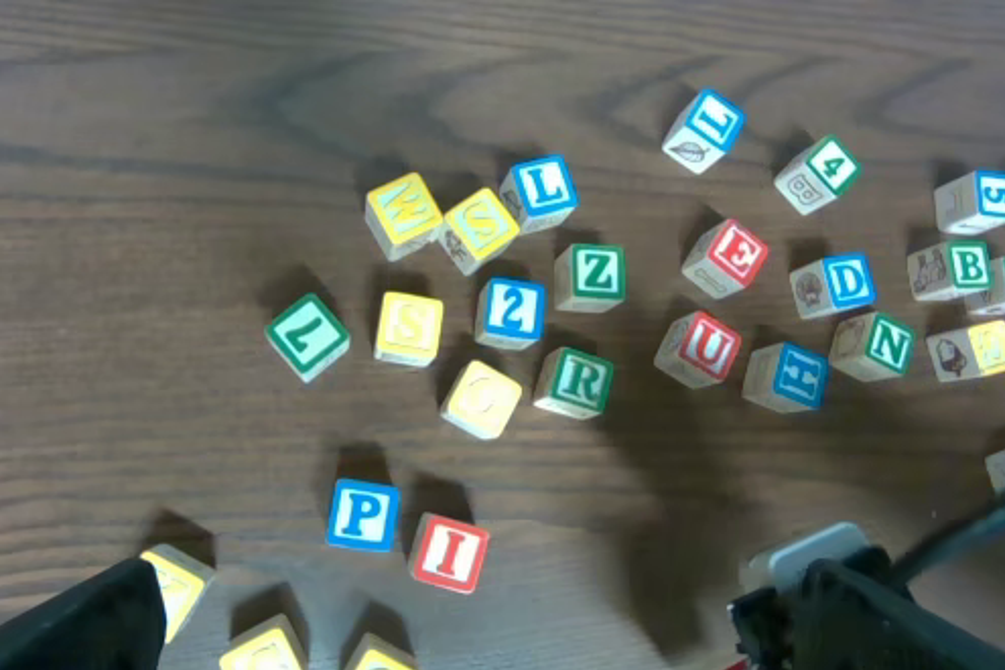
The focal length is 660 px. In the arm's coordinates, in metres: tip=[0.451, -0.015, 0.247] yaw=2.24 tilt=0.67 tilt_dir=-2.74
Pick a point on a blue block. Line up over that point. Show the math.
Blue block: pixel (366, 500)
Where the gripper would land: (370, 525)
Gap right in the picture: about -0.002 m
Gap up in the picture: about 0.012 m
Picture right, in the arm's axes = (cos(yaw), sin(yaw)) = (cos(2.24), sin(2.24)) = (-0.620, 0.784)
Picture up, in the arm's axes = (-sin(yaw), cos(yaw)) = (-0.784, -0.620)
Move = gap right * picture right + gap up * picture up = -0.002 * (-0.620, 0.784) + 0.012 * (-0.784, -0.620) = (-0.008, -0.009) m
Goal = tip + move = (0.451, -0.015) + (-0.008, -0.009) = (0.443, -0.024) m
Distance to move = sqrt((-0.008)^2 + (-0.009)^2) = 0.012 m
Lined up already (within 0.02 m)? 0.012 < 0.02, so yes
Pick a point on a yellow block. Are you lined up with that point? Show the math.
Yellow block: pixel (260, 666)
Where the gripper would land: (370, 525)
Gap right in the picture: about -0.046 m
Gap up in the picture: about -0.061 m
Picture right, in the arm's axes = (cos(yaw), sin(yaw)) = (cos(2.24), sin(2.24)) = (-0.620, 0.784)
Picture up, in the arm's axes = (-sin(yaw), cos(yaw)) = (-0.784, -0.620)
Move = gap right * picture right + gap up * picture up = -0.046 * (-0.620, 0.784) + (-0.061) * (-0.784, -0.620) = (0.076, 0.002) m
Goal = tip + move = (0.451, -0.015) + (0.076, 0.002) = (0.527, -0.013) m
Distance to move = sqrt(0.076^2 + 0.002^2) = 0.076 m
Lined up (within 0.02 m)? 0.076 >= 0.02, so no
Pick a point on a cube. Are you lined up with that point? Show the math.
Cube: pixel (703, 132)
Where the gripper would land: (370, 525)
Gap right in the picture: about 0.181 m
Gap up in the picture: about 0.221 m
Picture right, in the arm's axes = (cos(yaw), sin(yaw)) = (cos(2.24), sin(2.24)) = (-0.620, 0.784)
Picture up, in the arm's axes = (-sin(yaw), cos(yaw)) = (-0.784, -0.620)
Move = gap right * picture right + gap up * picture up = 0.181 * (-0.620, 0.784) + 0.221 * (-0.784, -0.620) = (-0.285, 0.005) m
Goal = tip + move = (0.451, -0.015) + (-0.285, 0.005) = (0.166, -0.010) m
Distance to move = sqrt((-0.285)^2 + 0.005^2) = 0.285 m
Lined up (within 0.02 m)? 0.285 >= 0.02, so no
